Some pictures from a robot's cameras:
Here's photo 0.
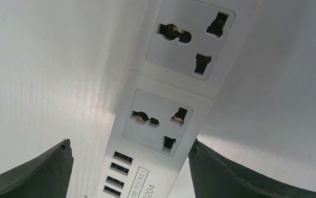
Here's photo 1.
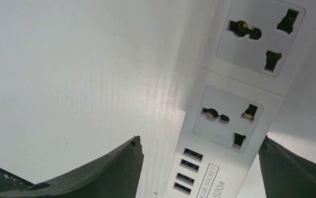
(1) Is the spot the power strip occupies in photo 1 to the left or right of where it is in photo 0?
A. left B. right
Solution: B
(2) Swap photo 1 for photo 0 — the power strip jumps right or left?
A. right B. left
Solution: B
